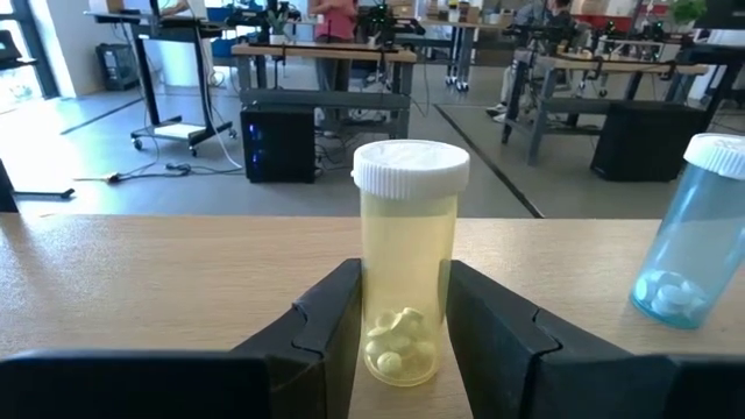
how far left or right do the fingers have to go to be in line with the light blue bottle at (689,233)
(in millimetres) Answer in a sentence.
For the fingers to line up with the light blue bottle at (689,233), the hand should shift 90mm right.
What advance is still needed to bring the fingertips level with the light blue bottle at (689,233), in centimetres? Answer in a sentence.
In the gripper's forward direction, the gap from the tips to the light blue bottle at (689,233) measures 1.3cm.
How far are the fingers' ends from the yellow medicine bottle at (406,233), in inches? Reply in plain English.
Straight-line range from the fingertips to the yellow medicine bottle at (406,233): 1.0in.
